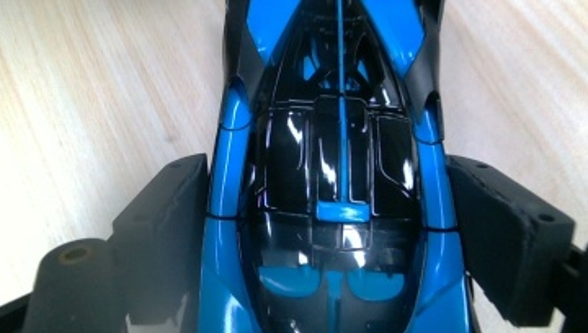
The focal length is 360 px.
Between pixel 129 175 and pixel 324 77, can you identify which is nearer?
pixel 324 77

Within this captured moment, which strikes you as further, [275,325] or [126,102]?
[126,102]

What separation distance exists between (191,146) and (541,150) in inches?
4.89

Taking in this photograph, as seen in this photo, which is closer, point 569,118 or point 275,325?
point 275,325

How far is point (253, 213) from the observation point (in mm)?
79

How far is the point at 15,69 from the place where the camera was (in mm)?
137

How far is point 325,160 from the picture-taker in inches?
3.14

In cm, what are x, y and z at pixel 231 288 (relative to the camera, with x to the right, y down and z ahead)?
(-1.3, 2.6, 7.6)

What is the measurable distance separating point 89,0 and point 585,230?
0.205 metres

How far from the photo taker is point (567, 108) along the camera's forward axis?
12.9 centimetres

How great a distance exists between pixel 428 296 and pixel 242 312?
0.040 m

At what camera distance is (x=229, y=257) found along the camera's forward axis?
0.077m

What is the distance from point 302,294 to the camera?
0.247ft

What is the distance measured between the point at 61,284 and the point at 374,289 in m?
0.057

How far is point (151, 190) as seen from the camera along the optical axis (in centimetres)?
7.5

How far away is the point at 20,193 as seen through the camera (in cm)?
12.4

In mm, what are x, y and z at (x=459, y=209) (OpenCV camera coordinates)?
(38, 10, 82)

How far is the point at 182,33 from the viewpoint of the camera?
140 mm

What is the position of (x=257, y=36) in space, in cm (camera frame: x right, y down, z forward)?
(-0.9, -3.3, 8.9)

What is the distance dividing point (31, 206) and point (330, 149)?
4.32 inches

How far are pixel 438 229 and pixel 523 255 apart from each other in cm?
1.8
